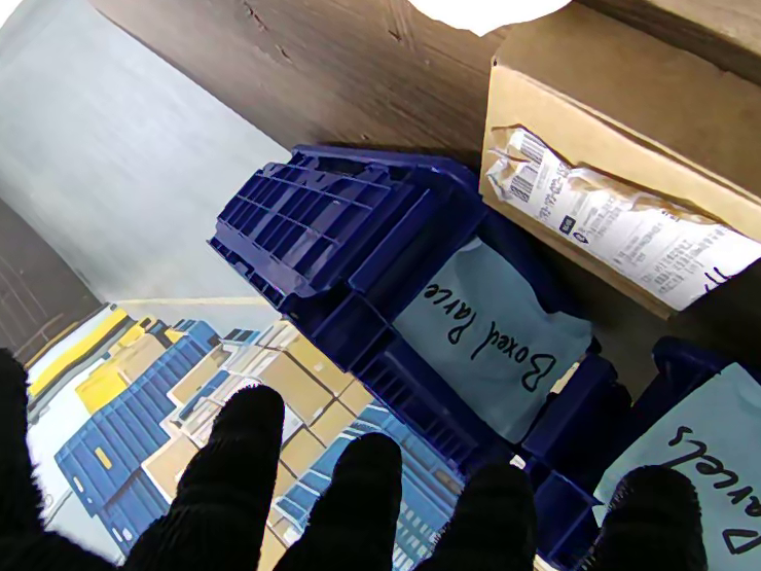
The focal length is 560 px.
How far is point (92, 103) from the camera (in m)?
0.898
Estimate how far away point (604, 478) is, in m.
0.268
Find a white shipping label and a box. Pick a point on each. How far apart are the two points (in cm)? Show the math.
White shipping label: at (665, 246), depth ≈ 20.6 cm
Box: at (707, 164), depth ≈ 16.2 cm
Offset in the image plane ≈ 2.6 cm
Depth offset = 20.6 − 16.2 = 4.4 cm
Straight-line distance = √(offset in the image plane² + depth offset²) = √(2.6² + 4.4²) = 5.1 cm
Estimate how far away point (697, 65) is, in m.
0.173
